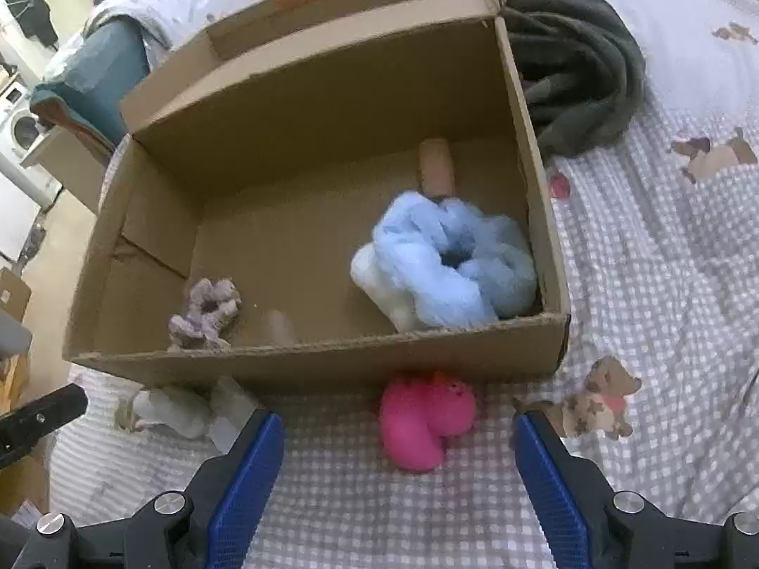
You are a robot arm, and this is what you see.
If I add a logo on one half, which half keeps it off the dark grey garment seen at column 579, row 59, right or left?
Left.
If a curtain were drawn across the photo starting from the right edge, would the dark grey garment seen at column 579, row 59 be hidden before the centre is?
Yes.
